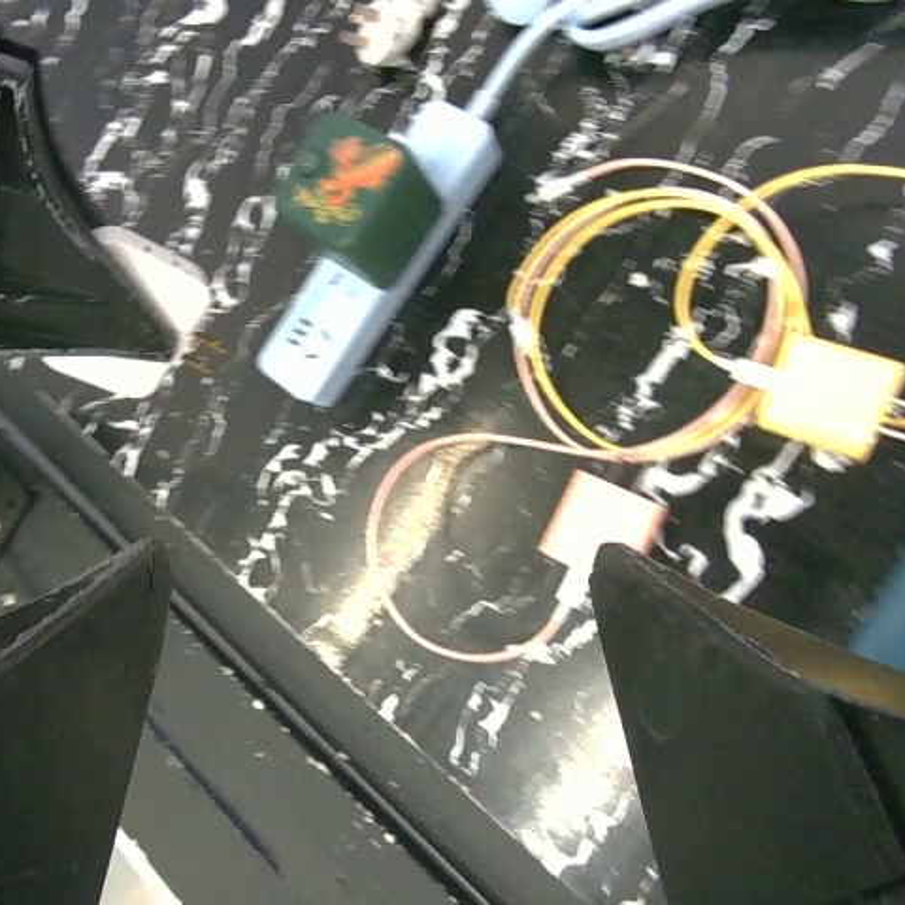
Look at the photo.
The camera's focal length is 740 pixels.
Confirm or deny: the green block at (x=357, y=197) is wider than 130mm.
no
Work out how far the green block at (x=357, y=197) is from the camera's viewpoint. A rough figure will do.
approx. 333mm
